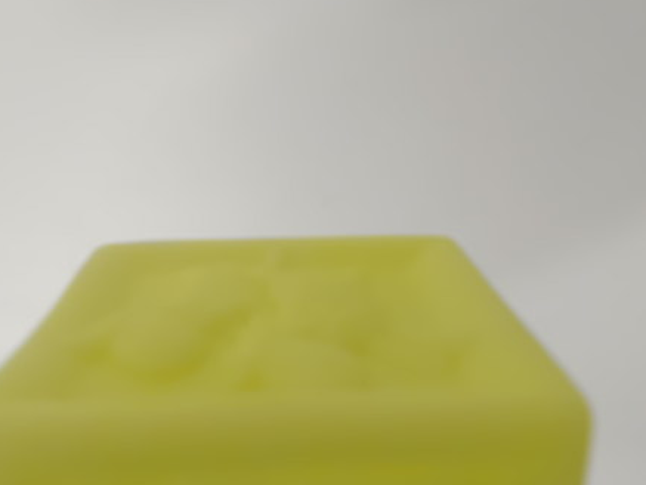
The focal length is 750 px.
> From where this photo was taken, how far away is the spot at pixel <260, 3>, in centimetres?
29.4 cm
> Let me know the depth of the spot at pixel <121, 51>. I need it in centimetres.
29.6 cm
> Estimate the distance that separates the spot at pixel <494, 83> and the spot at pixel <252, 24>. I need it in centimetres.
10.0 cm
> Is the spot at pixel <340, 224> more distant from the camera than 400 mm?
no
